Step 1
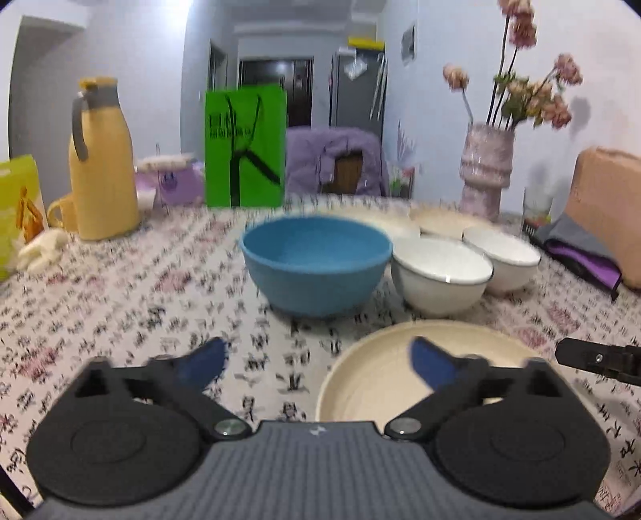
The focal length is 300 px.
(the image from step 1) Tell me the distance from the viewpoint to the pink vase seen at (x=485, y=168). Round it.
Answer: 59 cm.
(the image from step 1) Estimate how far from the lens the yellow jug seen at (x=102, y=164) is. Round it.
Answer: 41 cm.
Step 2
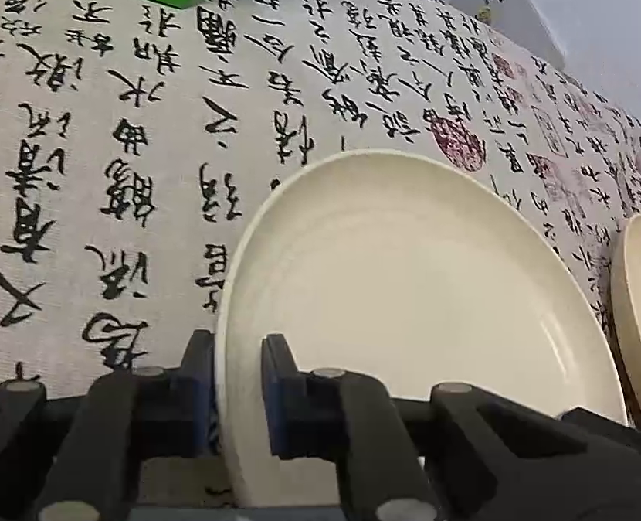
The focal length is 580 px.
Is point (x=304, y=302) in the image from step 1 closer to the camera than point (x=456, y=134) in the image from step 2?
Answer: Yep.
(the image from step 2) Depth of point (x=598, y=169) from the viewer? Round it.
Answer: 43 cm.
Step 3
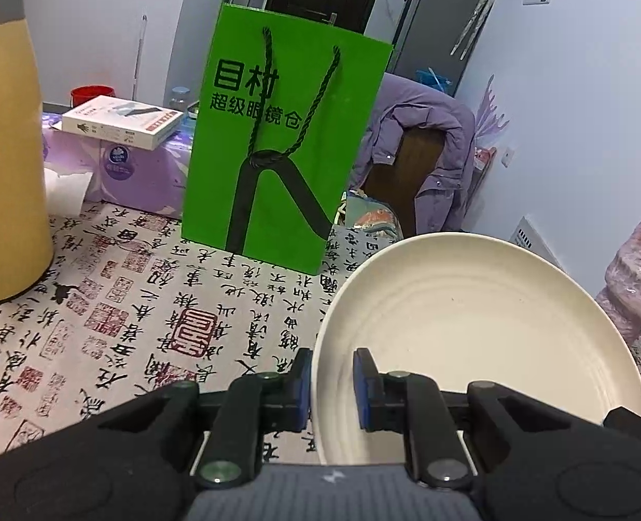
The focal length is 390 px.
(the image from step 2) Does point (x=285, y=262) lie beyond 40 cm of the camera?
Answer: Nope.
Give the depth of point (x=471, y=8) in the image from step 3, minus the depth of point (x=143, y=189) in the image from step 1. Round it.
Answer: 164 cm.
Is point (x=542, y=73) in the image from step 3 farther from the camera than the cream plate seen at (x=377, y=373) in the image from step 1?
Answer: Yep.
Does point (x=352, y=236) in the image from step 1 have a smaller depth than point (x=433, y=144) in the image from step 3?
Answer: Yep.
